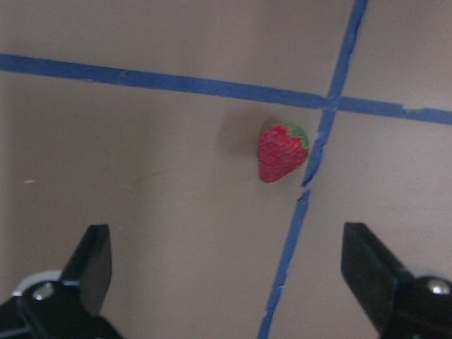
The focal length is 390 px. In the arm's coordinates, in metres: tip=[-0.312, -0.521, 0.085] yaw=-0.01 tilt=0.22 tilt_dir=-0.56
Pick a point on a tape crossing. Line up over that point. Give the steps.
Tape crossing: pixel (331, 104)
Where the gripper would land: (189, 152)
Error right in the image ~ 0.097 m
Error up in the image ~ 0.027 m
Image right, in the arm's axes = (cos(yaw), sin(yaw)) = (cos(-0.01), sin(-0.01)) = (1.000, -0.010)
Image up, in the arm's axes = (-sin(yaw), cos(yaw)) = (0.010, 1.000)
Move = error right * image right + error up * image up = 0.097 * (1.000, -0.010) + 0.027 * (0.010, 1.000) = (0.097, 0.026) m
Target = tip + move = (-0.312, -0.521) + (0.097, 0.026) = (-0.215, -0.495) m
Distance to move = sqrt(0.097**2 + 0.026**2) = 0.100 m
Lined up to begin with (within 0.02 m)? 0.100 >= 0.02, so no
